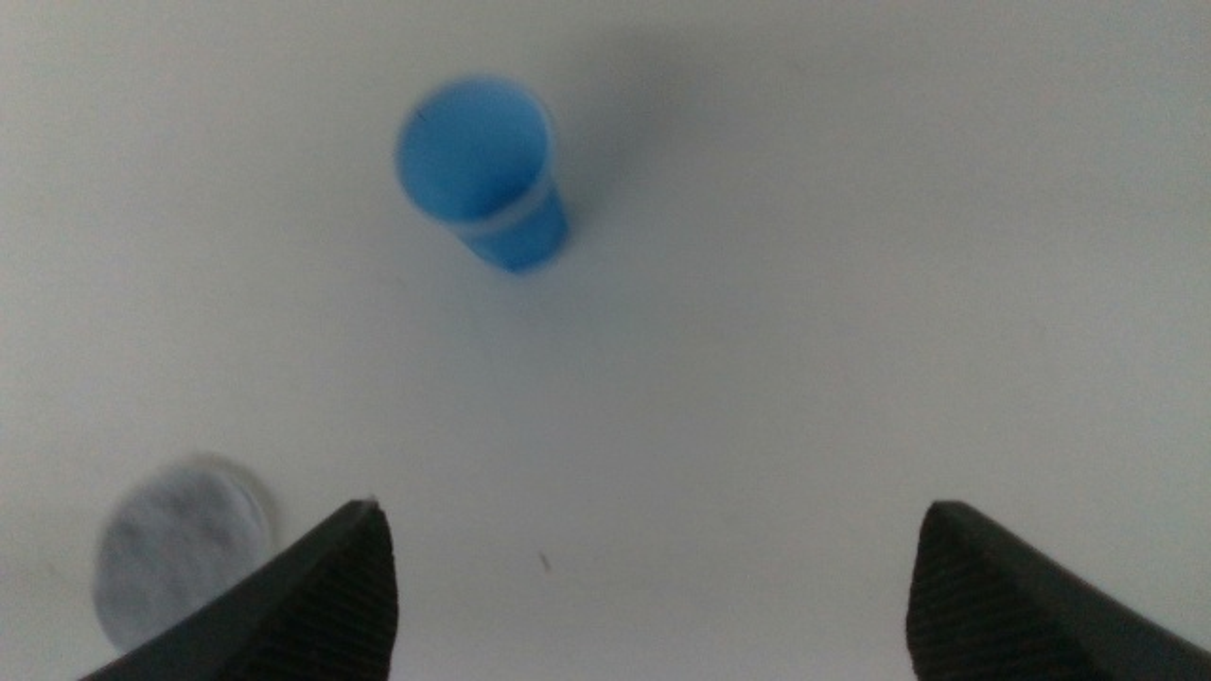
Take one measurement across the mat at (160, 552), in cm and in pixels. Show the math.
Physical span ≈ 8.8 cm
Opposite edges: (94, 597), (251, 492)
Span in pixels = sqrt((251 - 94)^2 + (597 - 492)^2) = 189 px
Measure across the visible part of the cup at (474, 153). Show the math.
Physical span ≈ 8.2 cm
Opposite edges: (463, 80), (492, 263)
Span in pixels = sqrt((492 - 463)^2 + (263 - 80)^2) = 185 px
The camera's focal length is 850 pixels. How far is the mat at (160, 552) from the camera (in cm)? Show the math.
Depth = focal length * physical span / span in pixels = 850 * 8.8 / 189 = 39.6 cm
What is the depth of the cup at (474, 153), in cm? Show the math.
Depth = focal length * physical span / span in pixels = 850 * 8.2 / 185 = 37.7 cm
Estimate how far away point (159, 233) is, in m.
0.460
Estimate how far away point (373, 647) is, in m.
0.110
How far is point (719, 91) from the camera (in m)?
0.435
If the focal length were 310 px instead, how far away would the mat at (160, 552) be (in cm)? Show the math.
Depth = focal length * physical span / span in pixels = 310 * 8.8 / 189 = 14.4 cm
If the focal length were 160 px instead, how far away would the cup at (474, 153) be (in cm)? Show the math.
Depth = focal length * physical span / span in pixels = 160 * 8.2 / 185 = 7.1 cm
